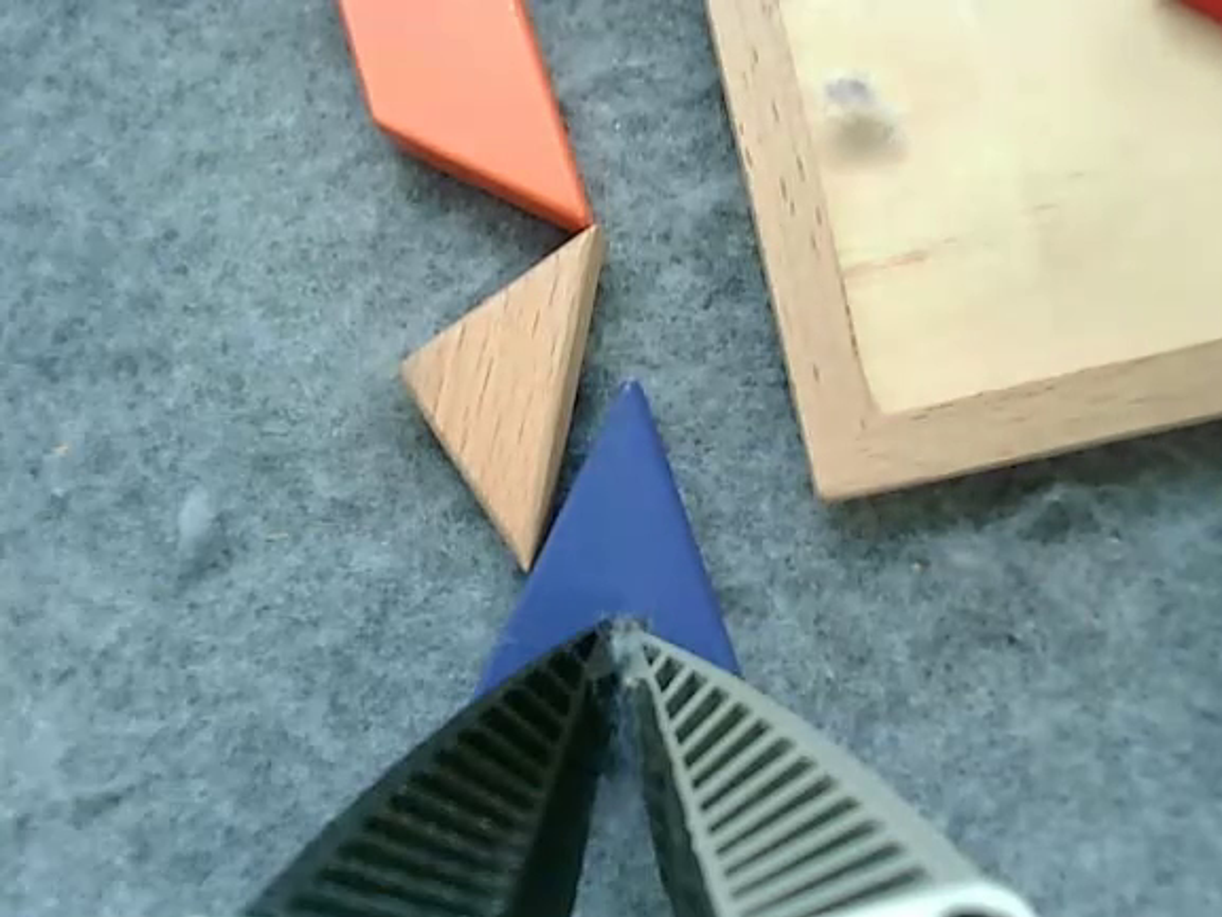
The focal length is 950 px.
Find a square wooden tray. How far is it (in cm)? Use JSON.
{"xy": [1089, 244], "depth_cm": 12.9}
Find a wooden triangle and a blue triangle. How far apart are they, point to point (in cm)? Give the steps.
Wooden triangle: at (492, 382), depth ≈ 13.1 cm
Blue triangle: at (619, 555), depth ≈ 12.7 cm
Gap in the image plane ≈ 3.0 cm
Depth gap = 13.1 - 12.7 = 0.4 cm
Total distance = √(gap in the image plane² + depth gap²) = √(3.0² + 0.4²) = 3.0 cm
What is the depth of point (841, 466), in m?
0.125
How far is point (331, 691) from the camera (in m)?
0.141
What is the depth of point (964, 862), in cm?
8.3
